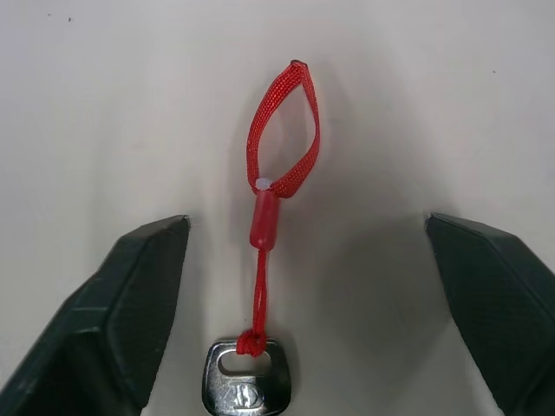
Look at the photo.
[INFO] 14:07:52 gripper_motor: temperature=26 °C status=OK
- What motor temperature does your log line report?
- 26 °C
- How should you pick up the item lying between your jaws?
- Close my jaws gently around the bead on the cord and lift slowly so the metal piece hangs freely.
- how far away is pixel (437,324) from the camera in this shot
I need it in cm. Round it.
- 9 cm
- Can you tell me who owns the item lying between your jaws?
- No, I can't tell from the photo.
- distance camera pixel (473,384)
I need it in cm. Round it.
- 8 cm
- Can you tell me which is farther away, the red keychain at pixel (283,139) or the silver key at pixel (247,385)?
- the red keychain
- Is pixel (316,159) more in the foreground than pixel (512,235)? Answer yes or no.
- no
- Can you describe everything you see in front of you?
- A silver metal piece that looks like the head of a key lies on a plain white surface, with a red looped cord and a red bead tied to it. The dark jaws of my gripper are visible on the left and right sides. Soft shadows fall across the surface.
